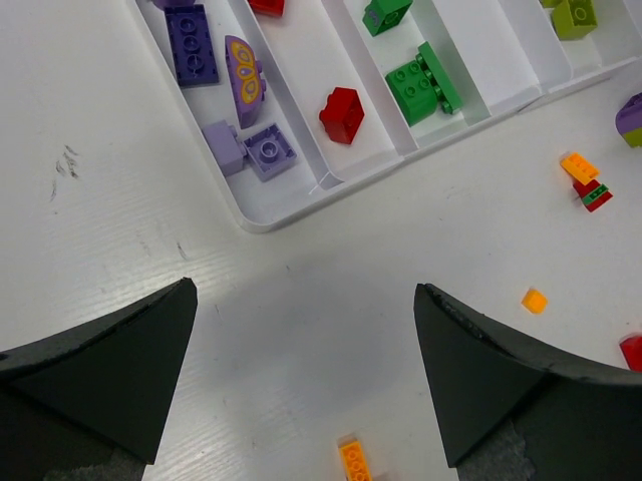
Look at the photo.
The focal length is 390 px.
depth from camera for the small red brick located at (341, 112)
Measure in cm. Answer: 30.7 centimetres, roughly.
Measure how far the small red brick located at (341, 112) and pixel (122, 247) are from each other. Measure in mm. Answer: Roughly 197 millimetres.
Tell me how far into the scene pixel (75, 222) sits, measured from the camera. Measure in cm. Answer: That's 29.1 centimetres.
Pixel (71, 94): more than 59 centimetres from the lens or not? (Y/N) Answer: N
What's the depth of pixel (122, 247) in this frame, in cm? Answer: Pixel (122, 247) sits about 29.6 centimetres away.
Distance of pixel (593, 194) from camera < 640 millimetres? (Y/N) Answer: Y
